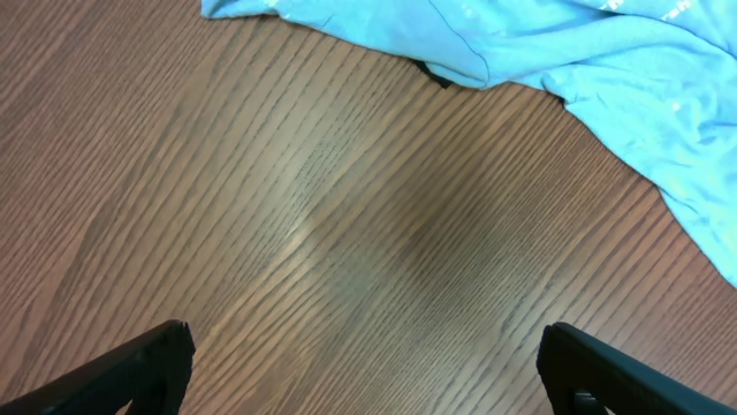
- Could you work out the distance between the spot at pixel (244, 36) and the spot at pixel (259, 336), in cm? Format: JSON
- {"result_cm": 22.0}
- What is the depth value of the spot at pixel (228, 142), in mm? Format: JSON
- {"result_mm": 271}
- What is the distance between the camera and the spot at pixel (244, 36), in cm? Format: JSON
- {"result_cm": 26.4}
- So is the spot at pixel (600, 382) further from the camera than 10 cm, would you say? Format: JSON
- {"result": false}
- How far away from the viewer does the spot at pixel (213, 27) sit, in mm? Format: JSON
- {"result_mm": 264}
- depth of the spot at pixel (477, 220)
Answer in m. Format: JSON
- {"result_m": 0.274}
